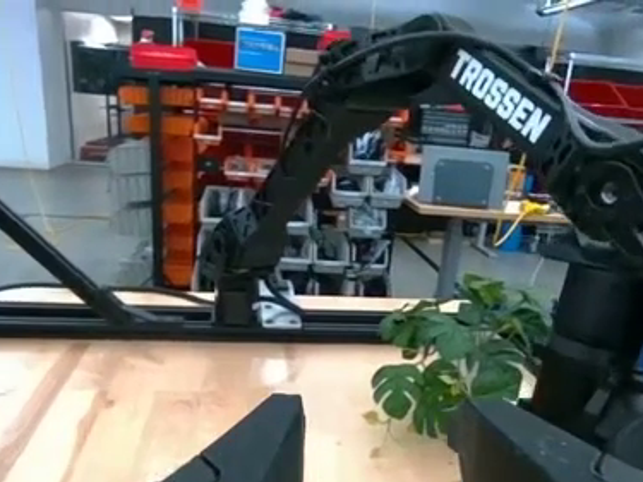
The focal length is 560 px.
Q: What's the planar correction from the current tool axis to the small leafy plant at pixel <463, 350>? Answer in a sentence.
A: It's 11.6cm to the right and 16.1cm down in the gripper's frame.
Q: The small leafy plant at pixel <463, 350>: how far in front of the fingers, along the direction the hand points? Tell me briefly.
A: Around 37.5cm to go.
